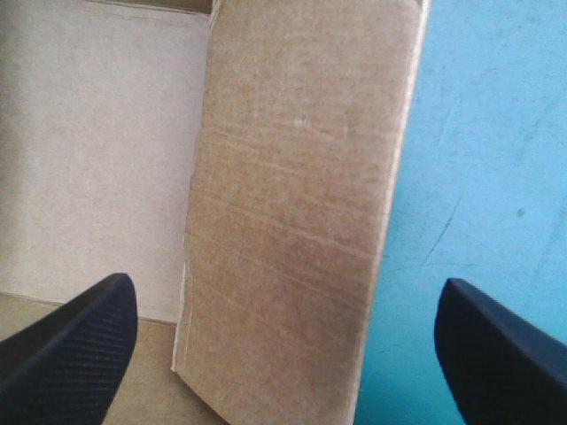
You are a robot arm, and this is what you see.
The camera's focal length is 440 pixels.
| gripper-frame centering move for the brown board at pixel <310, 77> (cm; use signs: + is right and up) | (0.7, 5.8) |
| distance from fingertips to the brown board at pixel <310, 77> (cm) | 7.0 |
